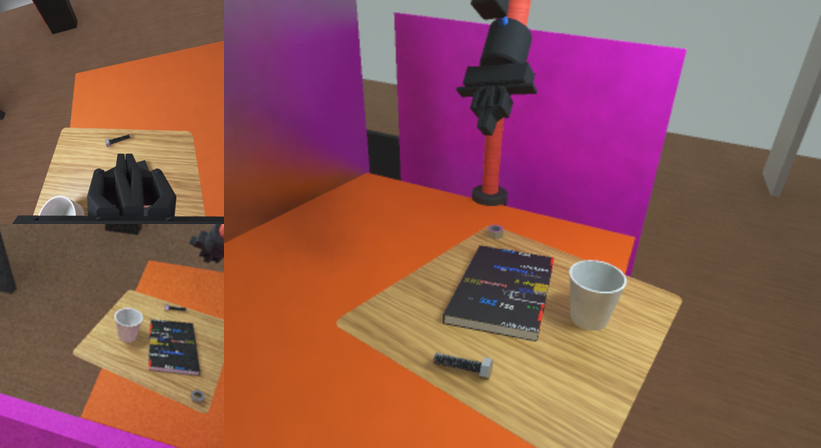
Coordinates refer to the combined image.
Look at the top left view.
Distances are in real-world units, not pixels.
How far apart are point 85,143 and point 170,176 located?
0.897ft

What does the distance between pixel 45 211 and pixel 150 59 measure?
632mm

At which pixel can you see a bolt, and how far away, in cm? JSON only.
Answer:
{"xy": [115, 140], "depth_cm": 45.5}

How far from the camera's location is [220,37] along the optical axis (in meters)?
1.679

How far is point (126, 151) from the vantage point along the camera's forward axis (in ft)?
1.470

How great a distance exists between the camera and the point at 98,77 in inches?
25.54

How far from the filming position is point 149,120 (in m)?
0.487

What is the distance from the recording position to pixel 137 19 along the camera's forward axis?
2.268 metres

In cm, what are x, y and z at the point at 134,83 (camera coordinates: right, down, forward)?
(8.8, -11.6, 58.7)

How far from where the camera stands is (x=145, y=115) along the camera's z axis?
0.498 m

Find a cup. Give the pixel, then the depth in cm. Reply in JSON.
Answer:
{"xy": [61, 207], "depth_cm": 38.3}

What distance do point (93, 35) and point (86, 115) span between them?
2119 millimetres

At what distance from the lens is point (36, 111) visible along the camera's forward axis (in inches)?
66.95

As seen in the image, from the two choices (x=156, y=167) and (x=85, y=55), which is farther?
(x=85, y=55)

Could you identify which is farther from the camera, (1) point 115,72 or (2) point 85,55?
(2) point 85,55

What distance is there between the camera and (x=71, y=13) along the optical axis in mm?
2368

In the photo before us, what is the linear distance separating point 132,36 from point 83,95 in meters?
1.804

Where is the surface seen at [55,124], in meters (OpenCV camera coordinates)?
(-0.588, 0.129, 1.541)
